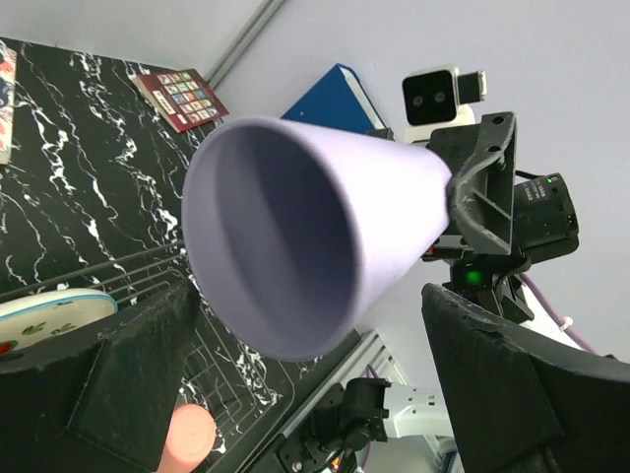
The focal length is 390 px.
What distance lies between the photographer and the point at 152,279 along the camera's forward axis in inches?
22.04

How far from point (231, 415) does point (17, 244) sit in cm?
35.1

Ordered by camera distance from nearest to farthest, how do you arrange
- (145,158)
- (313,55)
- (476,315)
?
(476,315) → (145,158) → (313,55)

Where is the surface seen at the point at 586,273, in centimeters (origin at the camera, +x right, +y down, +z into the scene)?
(47.5, 5.9, 66.8)

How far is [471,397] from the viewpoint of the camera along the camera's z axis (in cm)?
10.4

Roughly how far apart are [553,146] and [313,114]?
1.439 ft

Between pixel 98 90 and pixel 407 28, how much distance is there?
1.879 ft

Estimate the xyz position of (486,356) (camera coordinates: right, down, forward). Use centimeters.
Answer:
(4.2, 2.9, 9.5)

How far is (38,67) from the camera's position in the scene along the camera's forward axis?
0.602 metres

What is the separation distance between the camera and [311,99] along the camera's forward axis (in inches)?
30.10

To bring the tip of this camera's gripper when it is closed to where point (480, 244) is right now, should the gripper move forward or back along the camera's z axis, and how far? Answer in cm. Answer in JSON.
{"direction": "forward", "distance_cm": 7.9}

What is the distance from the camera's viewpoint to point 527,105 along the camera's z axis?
0.655 metres

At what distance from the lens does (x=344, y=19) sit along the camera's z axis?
77.3 cm

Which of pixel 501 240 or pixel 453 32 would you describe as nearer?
pixel 501 240

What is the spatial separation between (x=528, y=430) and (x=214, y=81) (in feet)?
3.338

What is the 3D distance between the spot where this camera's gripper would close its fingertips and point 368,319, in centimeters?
78.7

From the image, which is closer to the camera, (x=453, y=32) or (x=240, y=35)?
(x=453, y=32)

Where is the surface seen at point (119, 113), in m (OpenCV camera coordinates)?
(-0.349, -0.224, 0.675)

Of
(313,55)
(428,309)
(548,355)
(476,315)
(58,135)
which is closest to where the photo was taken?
(548,355)

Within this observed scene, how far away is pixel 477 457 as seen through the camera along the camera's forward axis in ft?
0.327

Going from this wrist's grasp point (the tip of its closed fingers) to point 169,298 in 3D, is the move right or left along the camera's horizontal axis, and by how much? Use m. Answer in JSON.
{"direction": "left", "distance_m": 0.044}

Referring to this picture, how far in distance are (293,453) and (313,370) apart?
0.156 m

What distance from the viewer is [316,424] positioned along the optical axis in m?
0.608

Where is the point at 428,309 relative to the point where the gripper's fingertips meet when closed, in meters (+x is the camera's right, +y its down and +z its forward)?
(0.043, 0.006, -0.008)

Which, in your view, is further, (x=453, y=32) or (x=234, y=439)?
(x=453, y=32)

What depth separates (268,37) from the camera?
0.864 m

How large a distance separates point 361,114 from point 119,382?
0.702 m
